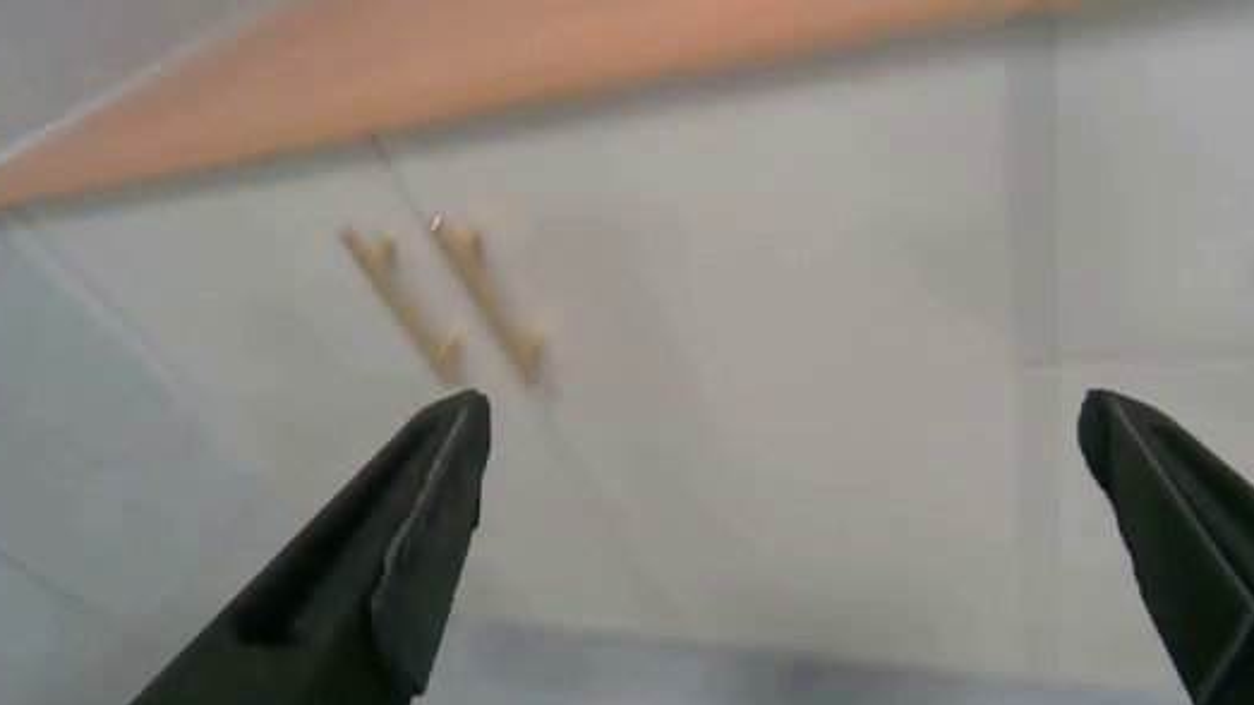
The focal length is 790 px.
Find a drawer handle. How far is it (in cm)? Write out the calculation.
Pixel: (521, 339)
Edge pixels: (450, 224), (539, 369)
Span in the image = sqrt((539 - 450)^2 + (369 - 224)^2) = 170 px
True span: about 13.3 cm
Depth = focal length * true span / span in the image = 790 * 13.3 / 170 = 61.8 cm
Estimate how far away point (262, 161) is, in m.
0.537
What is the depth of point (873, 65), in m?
0.392
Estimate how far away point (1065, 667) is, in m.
0.757
